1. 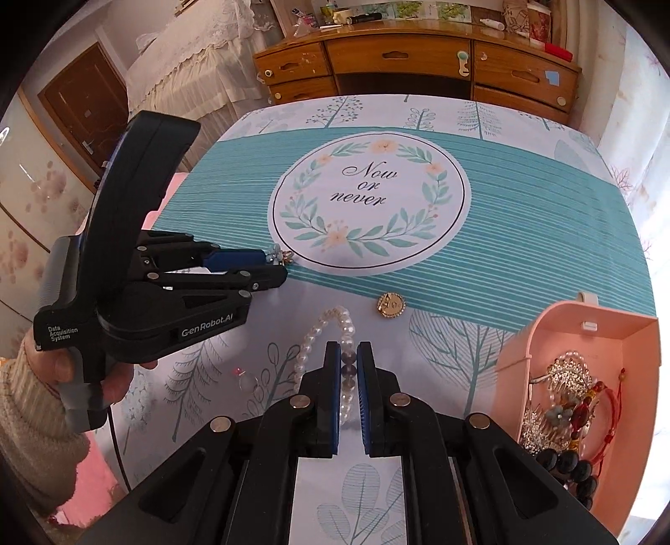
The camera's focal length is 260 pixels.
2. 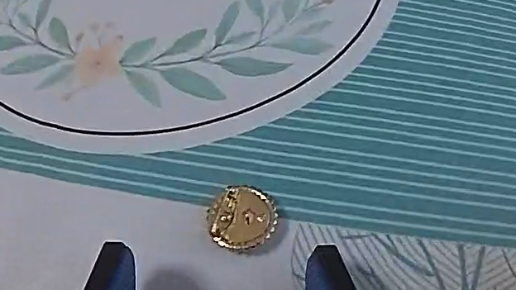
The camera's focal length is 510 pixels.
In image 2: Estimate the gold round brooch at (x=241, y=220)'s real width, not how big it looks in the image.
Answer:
Close to 1.9 cm.
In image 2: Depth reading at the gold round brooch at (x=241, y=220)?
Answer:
The gold round brooch at (x=241, y=220) sits about 13.8 cm away.
